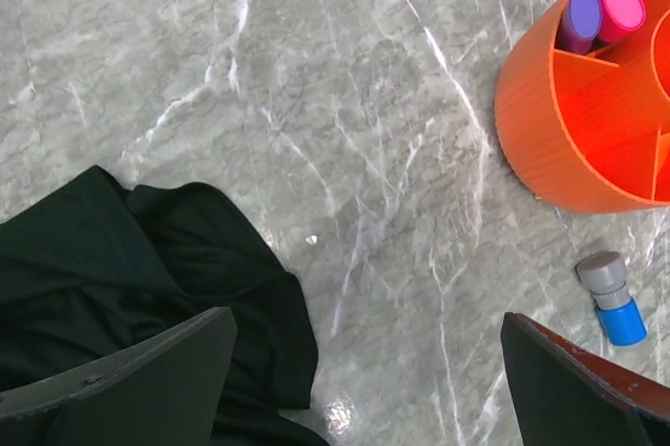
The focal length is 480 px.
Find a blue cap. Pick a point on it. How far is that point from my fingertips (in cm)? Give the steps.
Where the fingertips would meet: pixel (366, 321), depth ≈ 14.9 cm
Blue cap: pixel (622, 323), depth ≈ 34.7 cm
Forward = object depth - fingertip depth = 34.7 - 14.9 = 19.8 cm
Right of the fingertips ≈ 18.1 cm
Down from the fingertips ≈ 2.5 cm
Distance = √(forward² + right² + down²) = √(19.8² + 18.1² + 2.5²) = 26.9 cm
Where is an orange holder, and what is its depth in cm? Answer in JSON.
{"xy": [646, 122], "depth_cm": 26.6}
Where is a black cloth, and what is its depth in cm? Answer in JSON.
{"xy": [109, 265], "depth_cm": 25.9}
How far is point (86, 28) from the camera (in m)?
0.291
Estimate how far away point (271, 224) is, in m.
0.316
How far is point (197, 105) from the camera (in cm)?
30.6
